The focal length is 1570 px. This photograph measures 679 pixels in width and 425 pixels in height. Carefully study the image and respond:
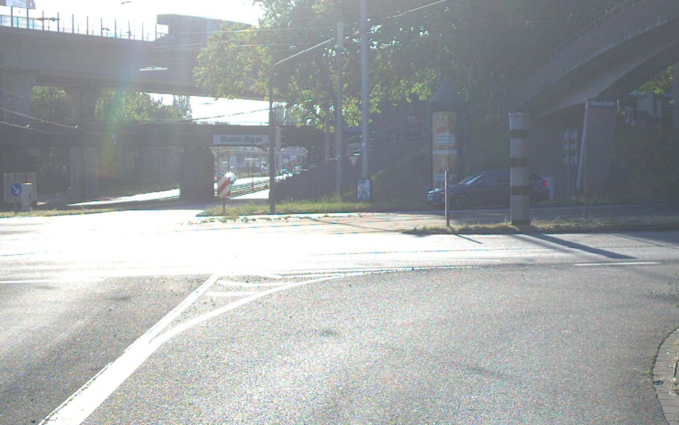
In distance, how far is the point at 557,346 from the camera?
13.5m

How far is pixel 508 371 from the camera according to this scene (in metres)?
11.9

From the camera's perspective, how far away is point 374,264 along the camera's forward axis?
77.9 ft

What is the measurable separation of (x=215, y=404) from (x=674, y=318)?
7251 mm

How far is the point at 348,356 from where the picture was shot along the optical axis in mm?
12690

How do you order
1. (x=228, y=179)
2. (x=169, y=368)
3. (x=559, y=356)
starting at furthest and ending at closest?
(x=228, y=179) > (x=559, y=356) > (x=169, y=368)

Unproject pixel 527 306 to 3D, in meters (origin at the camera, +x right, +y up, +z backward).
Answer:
(2.05, -1.01, -17.16)

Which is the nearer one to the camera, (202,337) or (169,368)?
(169,368)

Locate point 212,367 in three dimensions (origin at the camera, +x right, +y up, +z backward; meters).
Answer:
(-0.96, -1.16, -11.90)

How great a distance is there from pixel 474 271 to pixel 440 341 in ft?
28.6

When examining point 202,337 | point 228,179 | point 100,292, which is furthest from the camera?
point 228,179

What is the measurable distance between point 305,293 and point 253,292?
0.61 metres

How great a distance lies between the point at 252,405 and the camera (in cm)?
1021

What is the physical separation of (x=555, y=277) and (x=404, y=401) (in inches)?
438

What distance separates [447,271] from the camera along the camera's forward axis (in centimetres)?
2210

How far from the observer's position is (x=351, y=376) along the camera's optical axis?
11448 millimetres

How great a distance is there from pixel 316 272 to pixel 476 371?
408 inches

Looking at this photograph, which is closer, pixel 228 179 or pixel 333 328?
pixel 333 328

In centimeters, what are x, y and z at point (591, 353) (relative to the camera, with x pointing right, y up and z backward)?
(210, -116, -1311)

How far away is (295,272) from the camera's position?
22.1m

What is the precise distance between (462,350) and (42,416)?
4.43 meters

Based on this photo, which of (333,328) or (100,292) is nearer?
(333,328)

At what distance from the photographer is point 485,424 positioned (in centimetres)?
950
